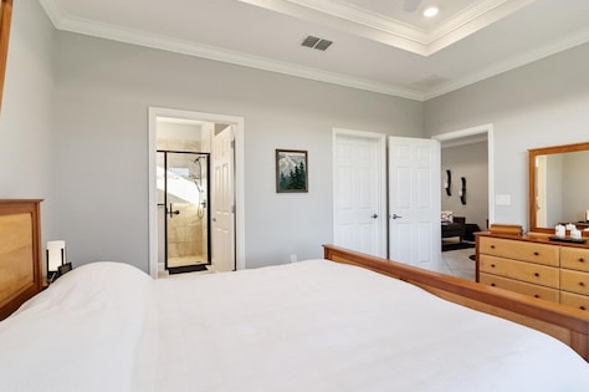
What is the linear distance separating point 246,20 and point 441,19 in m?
1.90

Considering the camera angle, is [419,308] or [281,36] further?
[281,36]

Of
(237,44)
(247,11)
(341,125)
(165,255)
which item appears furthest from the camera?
(165,255)

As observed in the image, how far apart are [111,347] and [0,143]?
1.65m

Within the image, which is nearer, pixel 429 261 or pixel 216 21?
pixel 216 21

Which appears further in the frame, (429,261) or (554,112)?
(429,261)

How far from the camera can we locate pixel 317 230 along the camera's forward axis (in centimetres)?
398

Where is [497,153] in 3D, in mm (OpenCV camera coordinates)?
(2480, -514, 3666)

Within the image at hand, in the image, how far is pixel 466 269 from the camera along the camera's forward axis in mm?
5054

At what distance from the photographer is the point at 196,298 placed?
1.68 meters

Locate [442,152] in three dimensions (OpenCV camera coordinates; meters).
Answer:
(4.11, -1.20, 8.41)

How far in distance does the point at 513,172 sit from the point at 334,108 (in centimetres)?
229

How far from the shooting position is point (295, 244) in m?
3.84

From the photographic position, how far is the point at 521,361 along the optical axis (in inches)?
34.9

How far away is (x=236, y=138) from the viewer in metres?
3.62

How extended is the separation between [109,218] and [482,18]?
3.94 metres

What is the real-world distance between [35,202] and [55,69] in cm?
167

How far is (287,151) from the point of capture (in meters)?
3.84

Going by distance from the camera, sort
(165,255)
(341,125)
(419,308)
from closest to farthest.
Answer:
(419,308)
(341,125)
(165,255)

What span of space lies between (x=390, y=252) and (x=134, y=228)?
10.1 feet

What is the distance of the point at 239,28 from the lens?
9.87 ft

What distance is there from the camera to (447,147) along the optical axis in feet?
27.1

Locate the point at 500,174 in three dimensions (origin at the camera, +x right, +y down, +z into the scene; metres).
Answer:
(2.50, -0.26, 3.65)
